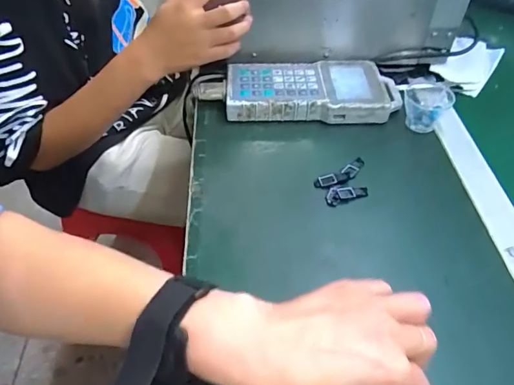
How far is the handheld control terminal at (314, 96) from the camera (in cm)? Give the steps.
Edge pixels: (225, 95), (399, 94)
Physical span ≈ 23.0 cm
Span in the image = sqrt((399 - 225)^2 + (95 - 94)^2) = 174 px
Focal length ≈ 430 px
Distance from the camera = focal length * physical span / span in the image = 430 * 23.0 / 174 = 56.8 cm
